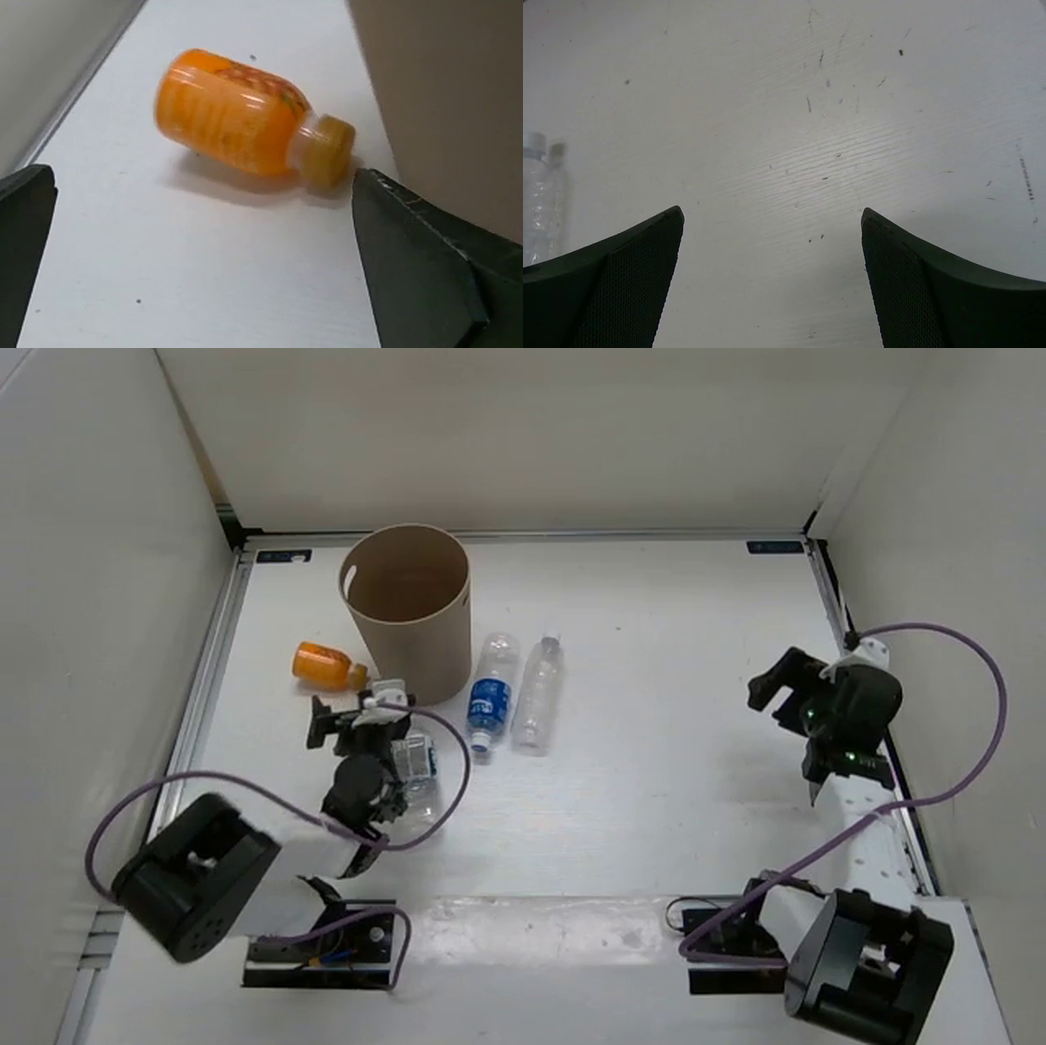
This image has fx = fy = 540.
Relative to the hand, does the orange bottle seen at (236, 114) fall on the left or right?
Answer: right
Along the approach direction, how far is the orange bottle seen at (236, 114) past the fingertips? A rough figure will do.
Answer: 0.12 m
